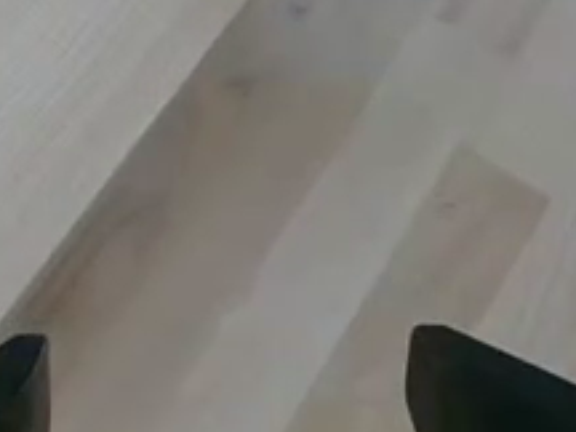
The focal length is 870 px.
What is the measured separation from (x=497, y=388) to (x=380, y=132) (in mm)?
332

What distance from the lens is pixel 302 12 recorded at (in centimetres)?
42.7

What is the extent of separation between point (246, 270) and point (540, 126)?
156mm

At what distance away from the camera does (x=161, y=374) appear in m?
0.374

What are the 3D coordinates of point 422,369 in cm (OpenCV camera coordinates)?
(1.5, 1.8, 10.7)

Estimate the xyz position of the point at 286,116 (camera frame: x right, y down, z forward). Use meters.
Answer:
(-0.002, -0.047, 0.412)

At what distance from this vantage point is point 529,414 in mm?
84

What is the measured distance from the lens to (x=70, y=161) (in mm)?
243

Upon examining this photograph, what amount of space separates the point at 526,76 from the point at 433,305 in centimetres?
12.2

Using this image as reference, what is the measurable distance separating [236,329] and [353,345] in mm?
52

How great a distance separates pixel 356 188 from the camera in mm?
409

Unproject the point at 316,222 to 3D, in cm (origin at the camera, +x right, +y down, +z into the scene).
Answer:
(1.1, 0.3, 40.2)

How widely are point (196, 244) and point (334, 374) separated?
8.4cm

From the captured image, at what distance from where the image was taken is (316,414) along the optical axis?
0.380 meters

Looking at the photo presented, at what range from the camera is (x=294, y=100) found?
0.415 meters

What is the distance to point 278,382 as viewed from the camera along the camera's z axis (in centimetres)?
38.1

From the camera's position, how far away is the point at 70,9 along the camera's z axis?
25.4 centimetres
